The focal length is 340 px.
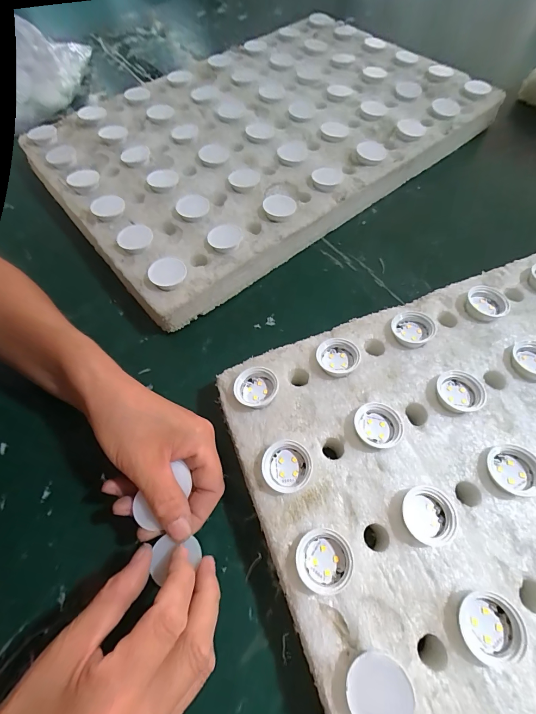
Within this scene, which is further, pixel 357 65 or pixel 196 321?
pixel 357 65

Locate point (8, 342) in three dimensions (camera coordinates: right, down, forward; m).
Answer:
(-0.203, -0.011, 0.263)

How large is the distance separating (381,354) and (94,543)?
0.875 ft

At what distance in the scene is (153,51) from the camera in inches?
25.61

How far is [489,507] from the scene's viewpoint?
0.730 ft

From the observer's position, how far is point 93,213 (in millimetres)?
366

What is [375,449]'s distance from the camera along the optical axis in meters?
0.243

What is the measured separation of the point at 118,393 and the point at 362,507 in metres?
0.180

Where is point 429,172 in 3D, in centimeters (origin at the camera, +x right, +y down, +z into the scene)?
(22.4, -25.5, 46.5)

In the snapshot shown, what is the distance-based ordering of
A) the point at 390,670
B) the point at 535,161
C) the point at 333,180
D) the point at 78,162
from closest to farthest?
the point at 390,670 < the point at 333,180 < the point at 78,162 < the point at 535,161

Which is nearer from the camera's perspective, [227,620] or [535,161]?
[227,620]

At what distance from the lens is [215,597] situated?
197 mm

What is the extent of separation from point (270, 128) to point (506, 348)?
0.377 metres

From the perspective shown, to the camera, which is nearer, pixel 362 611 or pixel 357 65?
pixel 362 611

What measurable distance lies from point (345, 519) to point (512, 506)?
11.1cm

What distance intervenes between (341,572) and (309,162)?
41.5cm

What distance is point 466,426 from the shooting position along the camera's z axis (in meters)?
0.248

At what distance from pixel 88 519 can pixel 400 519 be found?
23.1 centimetres

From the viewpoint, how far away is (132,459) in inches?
8.34

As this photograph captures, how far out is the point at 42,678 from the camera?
6.33 inches

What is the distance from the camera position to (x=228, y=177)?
38.7cm

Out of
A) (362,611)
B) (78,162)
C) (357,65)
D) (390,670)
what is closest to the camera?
(390,670)

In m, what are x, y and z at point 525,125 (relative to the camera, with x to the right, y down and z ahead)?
(0.405, -0.363, 0.528)
